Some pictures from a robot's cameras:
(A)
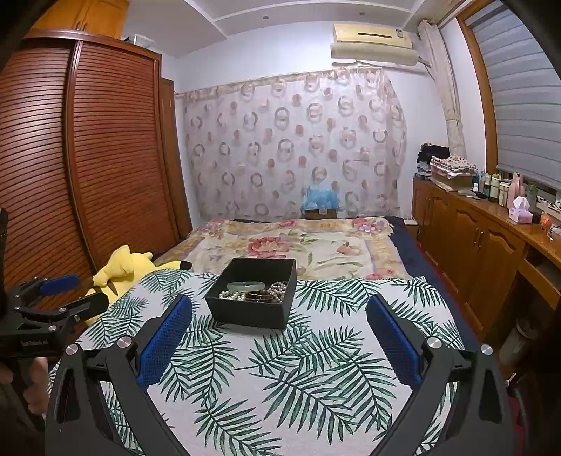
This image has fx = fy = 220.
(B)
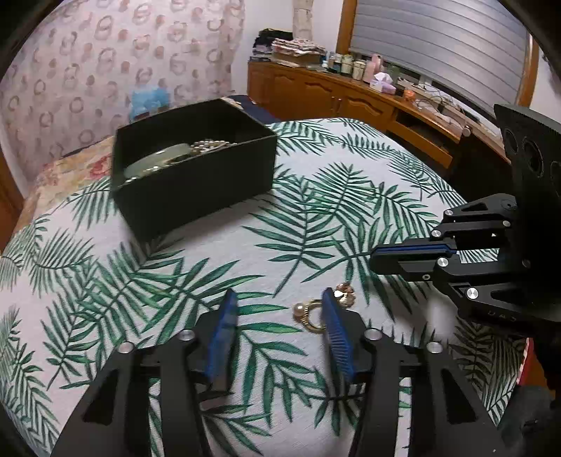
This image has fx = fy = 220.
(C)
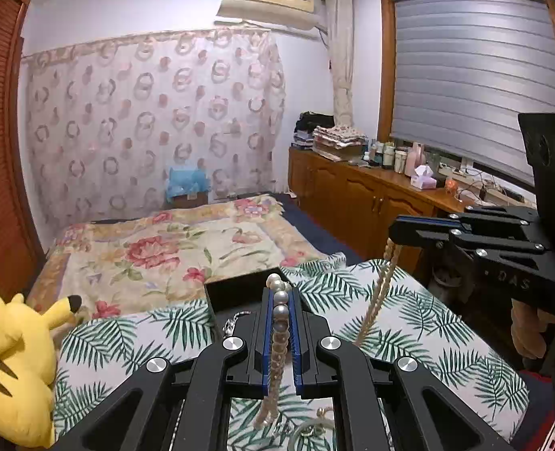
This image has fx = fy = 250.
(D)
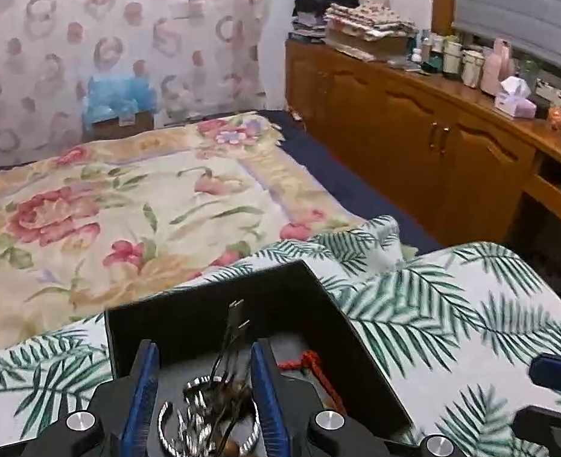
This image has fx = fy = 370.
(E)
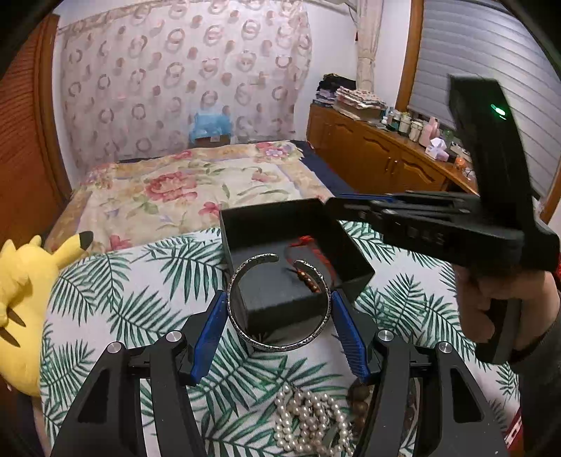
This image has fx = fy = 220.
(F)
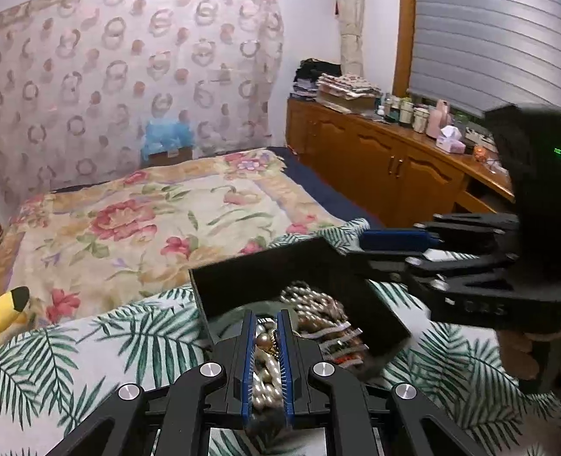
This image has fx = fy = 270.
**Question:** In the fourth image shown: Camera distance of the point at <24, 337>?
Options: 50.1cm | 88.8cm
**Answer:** 50.1cm

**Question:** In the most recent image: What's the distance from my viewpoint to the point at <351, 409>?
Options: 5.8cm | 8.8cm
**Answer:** 5.8cm

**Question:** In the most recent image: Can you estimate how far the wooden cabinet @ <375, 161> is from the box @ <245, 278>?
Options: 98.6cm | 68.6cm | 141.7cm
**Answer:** 141.7cm

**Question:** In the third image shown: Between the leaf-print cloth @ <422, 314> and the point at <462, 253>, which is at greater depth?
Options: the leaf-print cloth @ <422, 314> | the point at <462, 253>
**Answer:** the leaf-print cloth @ <422, 314>

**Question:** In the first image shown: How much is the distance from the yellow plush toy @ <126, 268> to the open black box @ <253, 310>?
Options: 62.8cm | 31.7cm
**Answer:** 62.8cm

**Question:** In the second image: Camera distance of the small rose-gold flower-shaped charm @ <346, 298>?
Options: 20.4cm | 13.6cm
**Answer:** 13.6cm

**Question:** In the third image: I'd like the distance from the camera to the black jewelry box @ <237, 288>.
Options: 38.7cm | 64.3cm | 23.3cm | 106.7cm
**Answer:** 38.7cm

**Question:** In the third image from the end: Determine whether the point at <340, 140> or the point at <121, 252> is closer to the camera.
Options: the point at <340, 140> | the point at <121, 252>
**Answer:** the point at <121, 252>

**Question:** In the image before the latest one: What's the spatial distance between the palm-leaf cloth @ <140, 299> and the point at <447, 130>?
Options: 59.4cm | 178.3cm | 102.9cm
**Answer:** 178.3cm

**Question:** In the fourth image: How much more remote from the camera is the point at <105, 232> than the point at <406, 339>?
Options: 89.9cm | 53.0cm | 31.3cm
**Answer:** 53.0cm

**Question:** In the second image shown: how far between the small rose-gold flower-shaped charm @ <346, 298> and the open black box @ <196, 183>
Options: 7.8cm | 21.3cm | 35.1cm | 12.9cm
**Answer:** 12.9cm

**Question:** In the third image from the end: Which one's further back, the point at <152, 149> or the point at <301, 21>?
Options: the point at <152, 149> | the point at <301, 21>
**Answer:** the point at <301, 21>

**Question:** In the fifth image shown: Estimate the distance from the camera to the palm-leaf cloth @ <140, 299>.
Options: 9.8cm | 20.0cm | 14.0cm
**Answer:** 20.0cm

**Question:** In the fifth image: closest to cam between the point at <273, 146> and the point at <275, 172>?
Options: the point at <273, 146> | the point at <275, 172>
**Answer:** the point at <275, 172>

